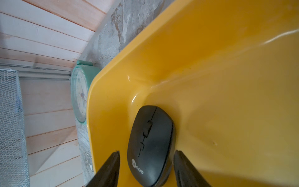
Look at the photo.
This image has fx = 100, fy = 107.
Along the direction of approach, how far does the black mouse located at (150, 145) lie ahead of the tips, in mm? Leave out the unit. 14
